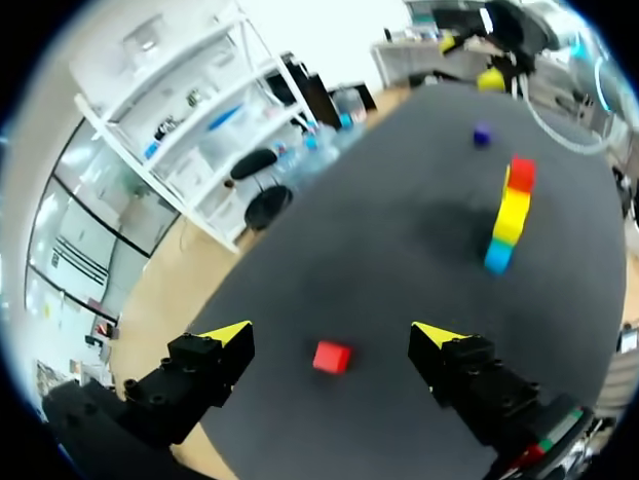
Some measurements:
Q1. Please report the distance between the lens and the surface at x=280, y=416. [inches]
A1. 8.7 in

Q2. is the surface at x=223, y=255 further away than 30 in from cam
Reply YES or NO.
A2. YES

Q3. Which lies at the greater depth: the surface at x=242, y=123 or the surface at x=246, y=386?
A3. the surface at x=242, y=123

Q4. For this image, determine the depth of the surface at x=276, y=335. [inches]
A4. 11.7 in

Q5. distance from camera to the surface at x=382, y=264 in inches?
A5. 11.4 in

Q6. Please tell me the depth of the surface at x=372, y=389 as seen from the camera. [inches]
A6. 8.1 in

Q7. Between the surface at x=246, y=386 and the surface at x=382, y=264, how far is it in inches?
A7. 11.1 in

